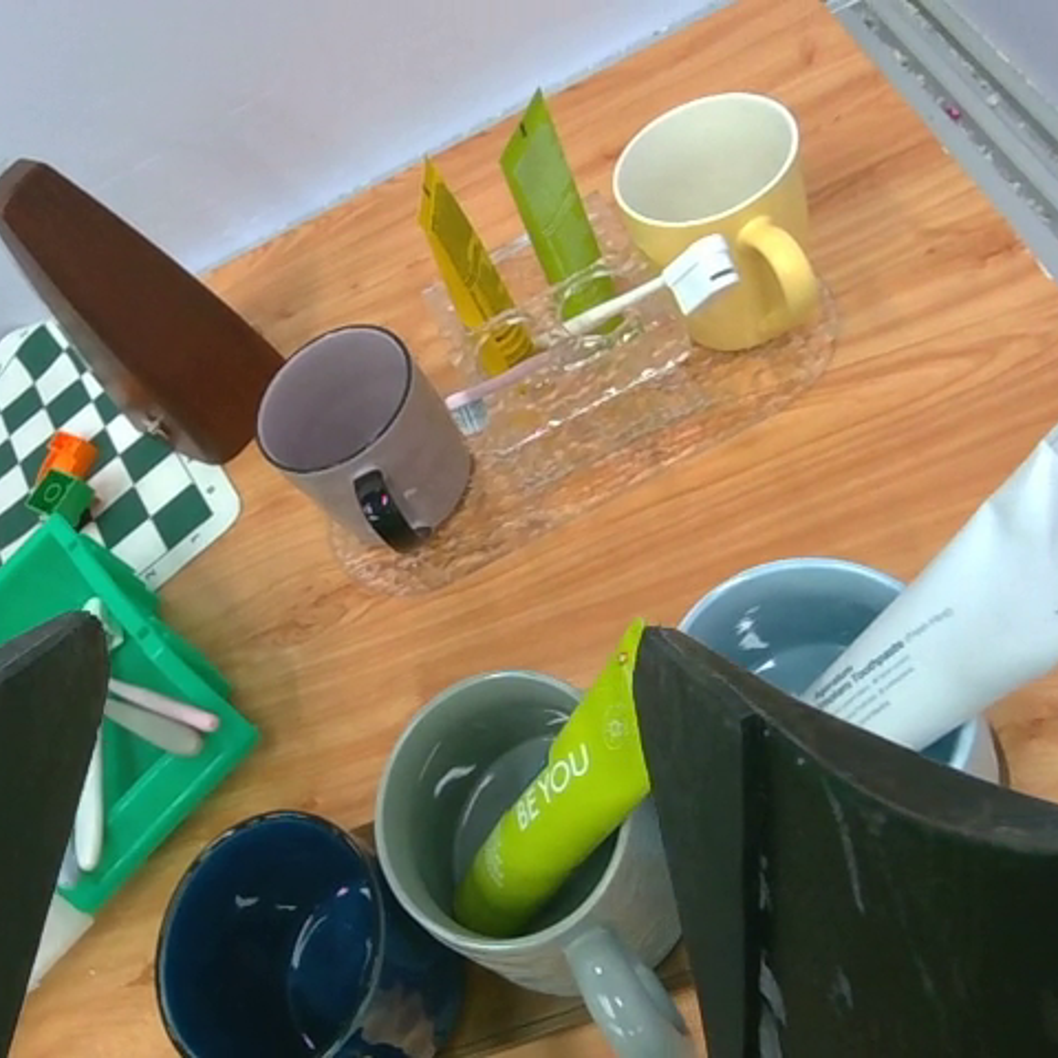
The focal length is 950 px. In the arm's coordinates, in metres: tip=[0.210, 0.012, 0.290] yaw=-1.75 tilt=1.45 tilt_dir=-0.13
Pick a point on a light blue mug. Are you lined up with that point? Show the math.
Light blue mug: at (779, 629)
Where the gripper would land if lowered straight down: (627, 863)
Offset right in the picture ≈ 0.056 m
Offset up in the picture ≈ 0.075 m
Picture right, in the arm's axes = (cos(yaw), sin(yaw)) = (cos(-1.75), sin(-1.75)) = (-0.178, -0.984)
Picture up, in the arm's axes = (-sin(yaw), cos(yaw)) = (0.984, -0.178)
Move = offset right × picture right + offset up × picture up = 0.056 × (-0.178, -0.984) + 0.075 × (0.984, -0.178) = (0.064, -0.068) m
Goal = tip + move = (0.210, 0.012) + (0.064, -0.068) = (0.274, -0.056) m
Distance to move = √(0.064² + (-0.068)²) = 0.093 m
Lined up (within 0.02 m)? 0.093 ≥ 0.02, so no
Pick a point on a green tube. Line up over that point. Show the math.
Green tube: at (569, 783)
Where the gripper would land if lowered straight down: (627, 863)
Offset right in the picture ≈ -0.012 m
Offset up in the picture ≈ 0.023 m
Picture right, in the arm's axes = (cos(yaw), sin(yaw)) = (cos(-1.75), sin(-1.75)) = (-0.178, -0.984)
Picture up, in the arm's axes = (-sin(yaw), cos(yaw)) = (0.984, -0.178)
Move = offset right × picture right + offset up × picture up = -0.012 × (-0.178, -0.984) + 0.023 × (0.984, -0.178) = (0.025, 0.008) m
Goal = tip + move = (0.210, 0.012) + (0.025, 0.008) = (0.235, 0.020) m
Distance to move = √(0.025² + 0.008²) = 0.026 m
Lined up before moving (within 0.02 m)? 0.026 ≥ 0.02, so no
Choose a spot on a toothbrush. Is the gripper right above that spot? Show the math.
Toothbrush: at (602, 309)
Where the gripper would land if lowered straight down: (627, 863)
Offset right in the picture ≈ 0.014 m (measured parallel to the ground, though from here the point appears left of the landing spot)
Offset up in the picture ≈ 0.246 m
Picture right, in the arm's axes = (cos(yaw), sin(yaw)) = (cos(-1.75), sin(-1.75)) = (-0.178, -0.984)
Picture up, in the arm's axes = (-sin(yaw), cos(yaw)) = (0.984, -0.178)
Move = offset right × picture right + offset up × picture up = 0.014 × (-0.178, -0.984) + 0.246 × (0.984, -0.178) = (0.240, -0.058) m
Goal = tip + move = (0.210, 0.012) + (0.240, -0.058) = (0.450, -0.046) m
Distance to move = √(0.240² + (-0.058)²) = 0.247 m
Lined up (within 0.02 m)? 0.247 ≥ 0.02, so no
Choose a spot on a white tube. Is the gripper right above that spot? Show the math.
White tube: at (1021, 585)
Where the gripper would land if lowered straight down: (627, 863)
Offset right in the picture ≈ 0.115 m
Offset up in the picture ≈ 0.046 m
Picture right, in the arm's axes = (cos(yaw), sin(yaw)) = (cos(-1.75), sin(-1.75)) = (-0.178, -0.984)
Picture up, in the arm's axes = (-sin(yaw), cos(yaw)) = (0.984, -0.178)
Move = offset right × picture right + offset up × picture up = 0.115 × (-0.178, -0.984) + 0.046 × (0.984, -0.178) = (0.025, -0.121) m
Goal = tip + move = (0.210, 0.012) + (0.025, -0.121) = (0.235, -0.109) m
Distance to move = √(0.025² + (-0.121)²) = 0.124 m
Lined up (within 0.02 m)? 0.124 ≥ 0.02, so no
